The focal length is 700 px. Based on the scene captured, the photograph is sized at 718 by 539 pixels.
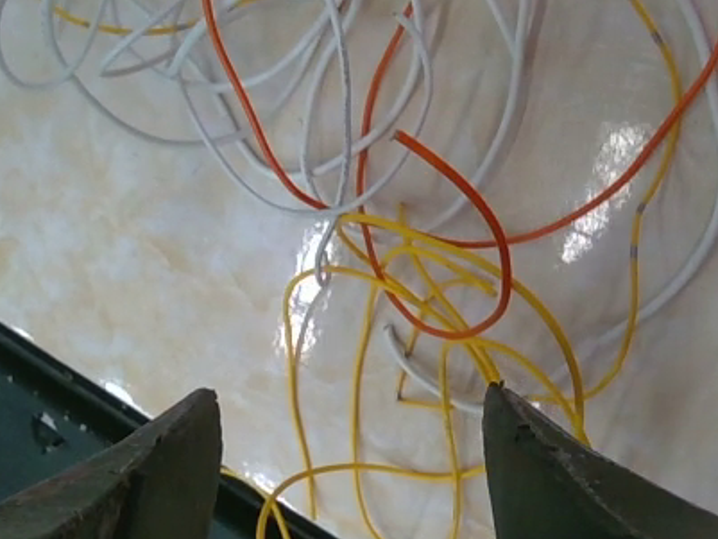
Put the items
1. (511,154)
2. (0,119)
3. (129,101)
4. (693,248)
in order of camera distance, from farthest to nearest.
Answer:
(0,119) → (129,101) → (511,154) → (693,248)

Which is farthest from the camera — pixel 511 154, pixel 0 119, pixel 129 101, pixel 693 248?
pixel 0 119

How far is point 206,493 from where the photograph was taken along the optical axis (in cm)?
12.9

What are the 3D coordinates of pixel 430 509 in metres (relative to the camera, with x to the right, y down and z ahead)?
(0.022, 0.075, 0.215)

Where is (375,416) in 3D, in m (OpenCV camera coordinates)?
(0.005, 0.047, 0.221)

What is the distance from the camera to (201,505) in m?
0.13

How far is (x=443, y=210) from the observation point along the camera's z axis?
0.667ft

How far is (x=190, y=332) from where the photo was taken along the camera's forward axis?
0.838ft

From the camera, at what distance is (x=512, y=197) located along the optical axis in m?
0.19

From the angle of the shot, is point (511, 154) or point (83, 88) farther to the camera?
point (83, 88)

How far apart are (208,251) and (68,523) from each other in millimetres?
176

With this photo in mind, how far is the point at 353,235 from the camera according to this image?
0.718ft

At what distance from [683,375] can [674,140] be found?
59 millimetres

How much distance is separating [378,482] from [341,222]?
0.08m

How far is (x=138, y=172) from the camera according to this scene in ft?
0.85

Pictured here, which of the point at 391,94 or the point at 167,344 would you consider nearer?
the point at 391,94

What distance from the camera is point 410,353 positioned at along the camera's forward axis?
0.21 m

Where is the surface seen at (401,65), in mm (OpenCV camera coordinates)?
(12, -59, 205)

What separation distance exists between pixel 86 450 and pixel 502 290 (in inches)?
7.62

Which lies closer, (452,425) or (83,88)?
(452,425)

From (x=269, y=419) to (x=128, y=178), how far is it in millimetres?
104

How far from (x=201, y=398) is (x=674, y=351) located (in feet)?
0.39

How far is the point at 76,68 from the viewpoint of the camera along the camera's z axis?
0.27 metres
